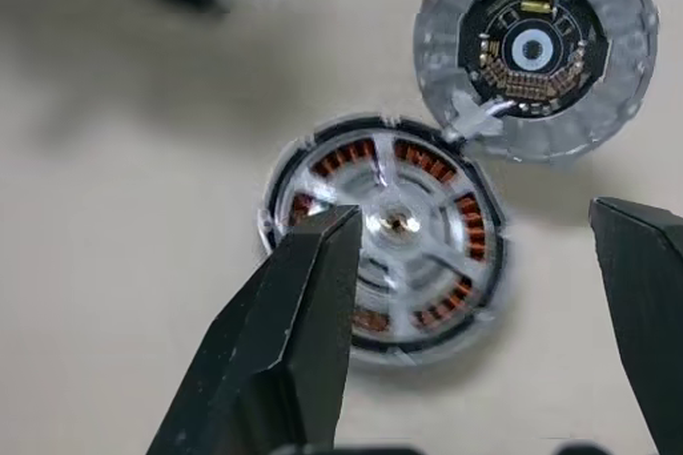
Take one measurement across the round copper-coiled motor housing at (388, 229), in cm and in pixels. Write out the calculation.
Actual size ≈ 9.8 cm
Edge pixels: (310, 135), (477, 335)
Size in pixels = √((477 − 310)² + (335 − 135)²) = 261 px
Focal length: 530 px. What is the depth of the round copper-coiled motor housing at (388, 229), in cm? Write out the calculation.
Distance = focal length × actual size / size in pixels = 530 × 9.8 / 261 = 19.9 cm
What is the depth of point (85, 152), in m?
0.21
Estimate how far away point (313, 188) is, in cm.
19.7
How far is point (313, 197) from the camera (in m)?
0.20
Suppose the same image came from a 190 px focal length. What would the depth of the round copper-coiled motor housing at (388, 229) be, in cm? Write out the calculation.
Distance = focal length × actual size / size in pixels = 190 × 9.8 / 261 = 7.1 cm
